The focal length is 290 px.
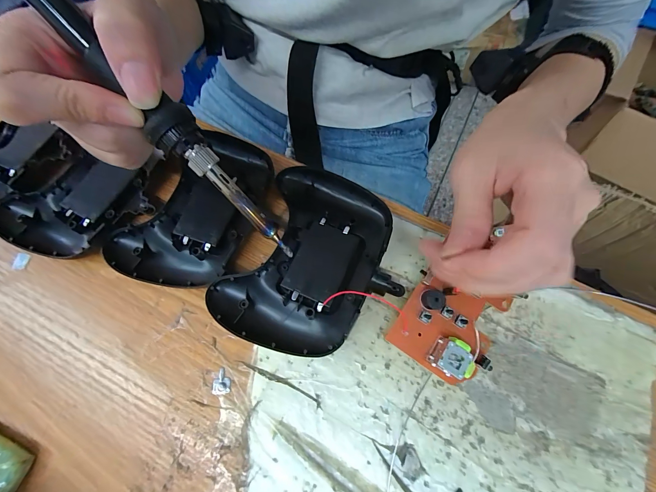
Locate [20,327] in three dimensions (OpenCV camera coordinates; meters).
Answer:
(-0.205, 0.055, 0.194)

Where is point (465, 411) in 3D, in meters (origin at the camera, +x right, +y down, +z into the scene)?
(0.079, 0.096, 0.168)

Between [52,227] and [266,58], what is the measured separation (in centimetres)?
24.8

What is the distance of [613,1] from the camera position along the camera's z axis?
9.08 inches

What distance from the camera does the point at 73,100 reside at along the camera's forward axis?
0.366ft

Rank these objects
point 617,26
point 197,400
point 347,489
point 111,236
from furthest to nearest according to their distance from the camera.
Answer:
point 617,26
point 111,236
point 197,400
point 347,489

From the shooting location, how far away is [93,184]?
0.736 ft

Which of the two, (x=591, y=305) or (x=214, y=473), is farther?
(x=591, y=305)

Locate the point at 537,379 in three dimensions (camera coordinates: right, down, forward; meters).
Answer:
(0.124, 0.079, 0.173)

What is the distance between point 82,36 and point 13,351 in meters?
0.199

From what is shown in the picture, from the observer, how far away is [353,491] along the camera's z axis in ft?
0.504

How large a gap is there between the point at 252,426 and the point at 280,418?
16 millimetres

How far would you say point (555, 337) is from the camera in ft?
0.593

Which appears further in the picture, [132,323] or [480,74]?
[480,74]

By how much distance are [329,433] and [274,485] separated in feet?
0.124

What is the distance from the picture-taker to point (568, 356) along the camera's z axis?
6.97 inches

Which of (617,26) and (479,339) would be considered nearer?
(479,339)

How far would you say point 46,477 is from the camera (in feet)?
0.529

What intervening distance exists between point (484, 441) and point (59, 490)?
9.25 inches

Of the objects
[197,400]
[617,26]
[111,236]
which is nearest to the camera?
[197,400]

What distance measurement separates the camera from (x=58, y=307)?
20.0cm

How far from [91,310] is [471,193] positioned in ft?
0.818

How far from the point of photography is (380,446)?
0.161 metres
